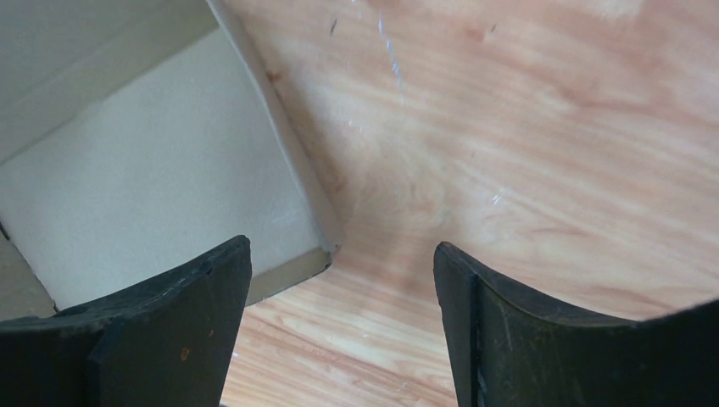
The lateral correction needed for the box at [156, 164] is to the left.
For the fingertips to be even with the box at [156, 164], the arm must advance 68 mm.
